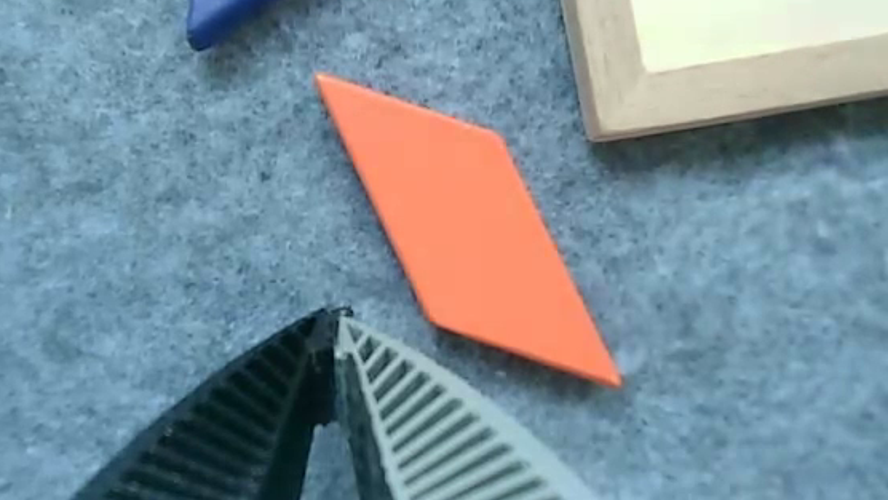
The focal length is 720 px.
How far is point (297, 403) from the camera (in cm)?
10.3
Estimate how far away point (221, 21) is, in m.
0.129
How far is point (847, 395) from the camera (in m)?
0.128
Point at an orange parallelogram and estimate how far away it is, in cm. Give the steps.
Pixel: (447, 190)
Endpoints: (402, 263), (531, 199)
Size in pixels = √((531 − 402)² + (263 − 199)²) = 144 px
Physical size ≈ 2.4 cm
Distance from the camera = focal length × physical size ÷ size in pixels = 720 × 2.4 ÷ 144 = 12.0 cm
